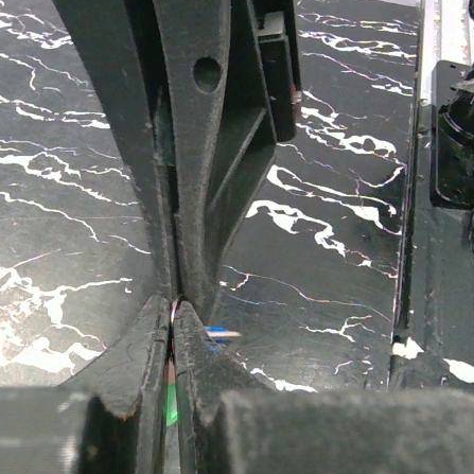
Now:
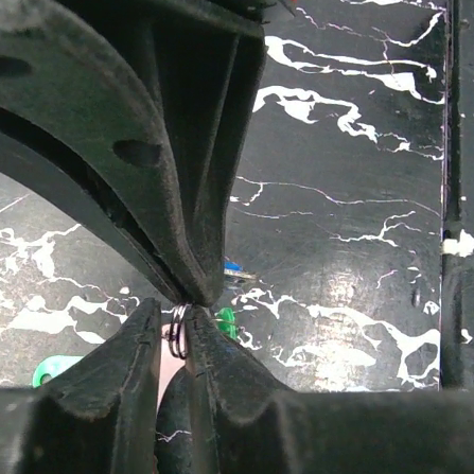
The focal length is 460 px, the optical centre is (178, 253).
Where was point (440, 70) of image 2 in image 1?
[399, 209]
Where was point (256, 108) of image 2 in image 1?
[250, 214]
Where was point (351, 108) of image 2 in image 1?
[326, 227]
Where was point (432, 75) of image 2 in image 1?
[392, 212]
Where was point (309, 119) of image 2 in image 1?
[292, 230]
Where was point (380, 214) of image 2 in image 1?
[342, 314]
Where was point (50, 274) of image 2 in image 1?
[57, 321]
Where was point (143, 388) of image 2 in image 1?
on the gripper
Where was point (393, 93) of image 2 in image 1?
[361, 221]
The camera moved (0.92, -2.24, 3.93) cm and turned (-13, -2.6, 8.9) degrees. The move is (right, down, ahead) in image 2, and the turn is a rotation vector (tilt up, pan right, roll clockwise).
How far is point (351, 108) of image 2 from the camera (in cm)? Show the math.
In image 1: (326, 227)
Lens distortion: small
Corrected for the turn = (326, 227) rotated by (13, 2.6, -8.9) degrees = (342, 92)
Disparity in y = 92 − 108 = -16 px
Pixels from centre = 92 − 253 = -161 px
Depth = (focal length × move down − pixels from centre × move ahead) ÷ disparity = (460 × (-2.24) − (-161) × 3.93) ÷ (-16) = (-1030.4 − (-632.73)) ÷ (-16) = -397.67 ÷ (-16) = 24.9 cm
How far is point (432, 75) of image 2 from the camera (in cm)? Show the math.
In image 1: (392, 212)
Lens distortion: small
Corrected for the turn = (392, 212) rotated by (13, 2.6, -8.9) degrees = (413, 63)
Disparity in x = 413 − 432 = -19 px
Pixels from centre = 413 − 178 = 235 px
Depth = (focal length × move right − pixels from centre × move ahead) ÷ disparity = (460 × 0.92 − 235 × 3.93) ÷ (-19) = (423.2 − 923.55) ÷ (-19) = -500.35 ÷ (-19) = 26.3 cm
